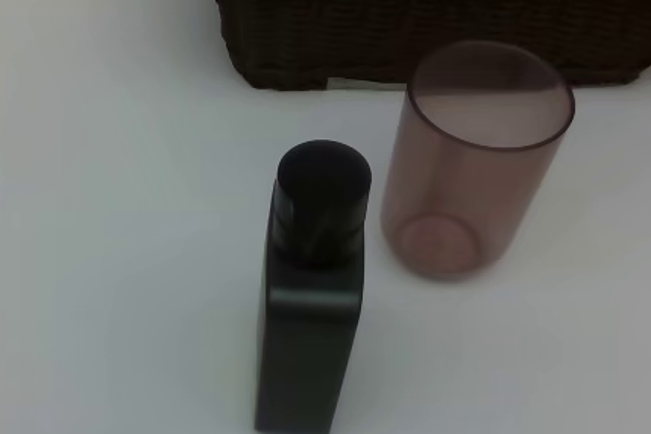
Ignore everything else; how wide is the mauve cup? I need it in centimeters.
Roughly 6.3 centimeters
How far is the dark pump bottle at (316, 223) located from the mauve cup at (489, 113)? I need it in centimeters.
Roughly 14.5 centimeters
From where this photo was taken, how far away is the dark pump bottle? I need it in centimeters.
Roughly 29.8 centimeters
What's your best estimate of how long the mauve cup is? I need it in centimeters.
Roughly 10.6 centimeters
